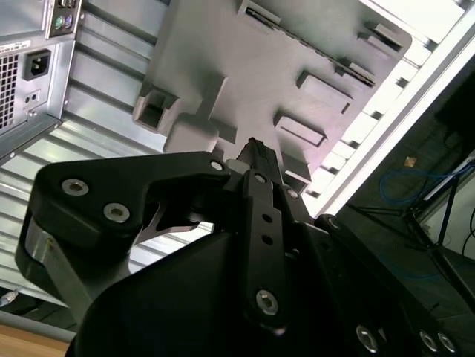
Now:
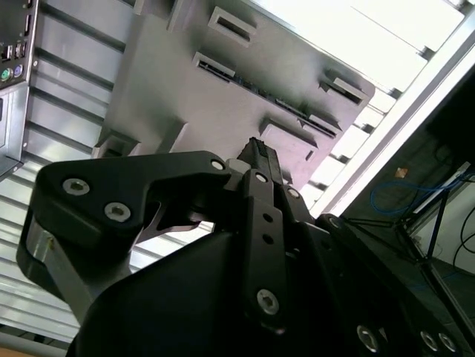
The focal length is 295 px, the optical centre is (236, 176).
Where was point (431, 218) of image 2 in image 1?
[440, 207]
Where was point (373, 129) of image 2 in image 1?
[407, 83]
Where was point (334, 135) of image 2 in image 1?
[373, 84]
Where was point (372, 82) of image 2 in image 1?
[410, 32]
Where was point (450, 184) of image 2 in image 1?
[461, 169]
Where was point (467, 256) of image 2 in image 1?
out of view
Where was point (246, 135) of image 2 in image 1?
[284, 90]
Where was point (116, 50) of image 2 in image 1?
[161, 2]
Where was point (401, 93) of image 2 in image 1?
[437, 45]
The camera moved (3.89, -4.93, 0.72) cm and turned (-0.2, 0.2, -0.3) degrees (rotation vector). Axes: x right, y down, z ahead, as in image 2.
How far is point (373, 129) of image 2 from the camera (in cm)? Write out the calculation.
In image 1: (407, 83)
Lens distortion: small
With the camera's turn undone = (407, 83) rotated by (0.2, -0.2, 0.3) degrees = (406, 83)
Shift in y = 83 - 129 = -46 px
Pixels from centre = 83 - 176 = -93 px
Depth = (focal length * move down - pixels from centre * move ahead) / shift = (295 * (-4.93) - (-93) * 0.72) / (-46) = (-1454.35 - (-66.96)) / (-46) = -1387.39 / (-46) = 30.2 cm
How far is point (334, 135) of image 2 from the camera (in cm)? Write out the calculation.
In image 1: (373, 84)
Lens distortion: small
With the camera's turn undone = (373, 84) rotated by (0.2, -0.2, 0.3) degrees = (372, 84)
Shift in y = 84 - 135 = -51 px
Pixels from centre = 84 - 176 = -92 px
Depth = (focal length * move down - pixels from centre * move ahead) / shift = (295 * (-4.93) - (-92) * 0.72) / (-51) = (-1454.35 - (-66.24)) / (-51) = -1388.11 / (-51) = 27.2 cm
